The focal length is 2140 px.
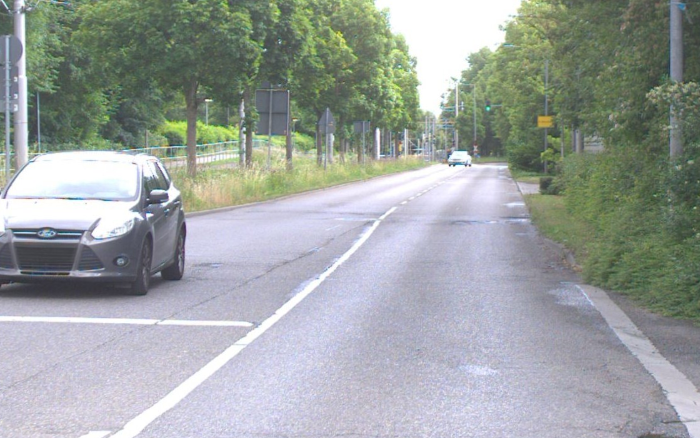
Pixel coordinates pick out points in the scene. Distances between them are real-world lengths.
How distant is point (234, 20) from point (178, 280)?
3254cm

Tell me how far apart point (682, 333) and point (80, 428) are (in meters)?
8.43

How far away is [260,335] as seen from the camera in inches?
710

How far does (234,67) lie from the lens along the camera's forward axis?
5699cm

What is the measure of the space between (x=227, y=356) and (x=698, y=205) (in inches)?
262

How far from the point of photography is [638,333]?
1904 centimetres

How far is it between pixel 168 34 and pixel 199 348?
40888 millimetres

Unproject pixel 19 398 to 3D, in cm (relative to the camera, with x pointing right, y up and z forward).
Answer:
(-206, -112, 1338)

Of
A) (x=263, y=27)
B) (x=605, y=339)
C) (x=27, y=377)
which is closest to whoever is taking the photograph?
(x=27, y=377)

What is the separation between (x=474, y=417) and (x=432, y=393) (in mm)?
1171

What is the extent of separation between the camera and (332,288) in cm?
2437

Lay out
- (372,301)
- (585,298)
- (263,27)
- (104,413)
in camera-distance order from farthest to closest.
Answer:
1. (263,27)
2. (585,298)
3. (372,301)
4. (104,413)

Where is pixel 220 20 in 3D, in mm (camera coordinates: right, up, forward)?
(-3403, 5197, 56371)

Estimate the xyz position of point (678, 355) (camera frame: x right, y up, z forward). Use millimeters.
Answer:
(2594, -1067, 16999)

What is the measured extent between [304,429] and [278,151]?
6381 cm

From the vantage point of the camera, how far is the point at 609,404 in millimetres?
13431

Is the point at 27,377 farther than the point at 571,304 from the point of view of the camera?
No

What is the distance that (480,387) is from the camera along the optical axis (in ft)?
46.8

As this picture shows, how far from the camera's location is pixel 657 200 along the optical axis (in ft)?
84.1

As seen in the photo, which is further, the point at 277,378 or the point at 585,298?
the point at 585,298

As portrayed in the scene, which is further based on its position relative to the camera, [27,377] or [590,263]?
[590,263]

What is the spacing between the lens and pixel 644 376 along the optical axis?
15.3 meters

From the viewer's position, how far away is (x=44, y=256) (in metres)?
21.3
